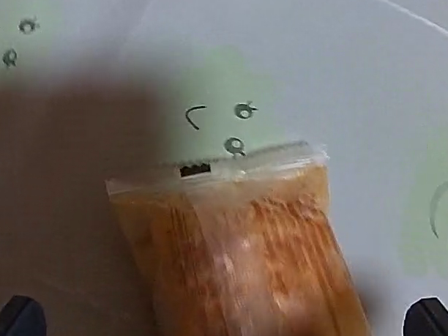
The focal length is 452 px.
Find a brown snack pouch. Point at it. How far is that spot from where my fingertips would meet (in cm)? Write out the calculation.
Where the fingertips would meet: pixel (226, 293), depth ≈ 12.9 cm
Brown snack pouch: pixel (250, 288), depth ≈ 12.5 cm
Ahead = object depth - fingertip depth = 12.5 - 12.9 = -0.4 cm
Right of the fingertips ≈ 0.7 cm
Down from the fingertips ≈ -0.3 cm
Straight-line distance = √(ahead² + right² + down²) = √((-0.4)² + 0.7² + (-0.3)²) = 0.9 cm
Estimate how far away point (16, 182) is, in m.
0.146
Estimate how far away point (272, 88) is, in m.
0.170
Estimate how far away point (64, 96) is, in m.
0.158
